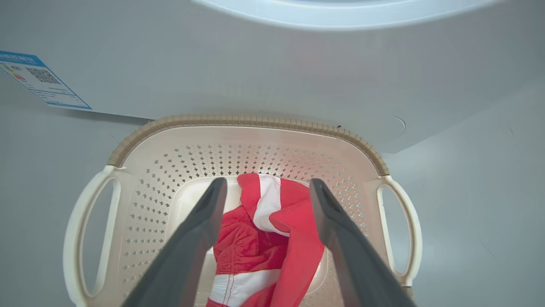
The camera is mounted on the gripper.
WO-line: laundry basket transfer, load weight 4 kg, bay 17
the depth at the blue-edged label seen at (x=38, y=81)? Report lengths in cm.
Approximately 22.3 centimetres
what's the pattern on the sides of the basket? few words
rows of small round holes
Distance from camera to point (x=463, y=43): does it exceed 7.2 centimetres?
Yes
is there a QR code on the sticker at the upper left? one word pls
Yes
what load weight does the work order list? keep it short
4 kg
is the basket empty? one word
No
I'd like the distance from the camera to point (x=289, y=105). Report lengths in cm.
Approximately 26.1 centimetres
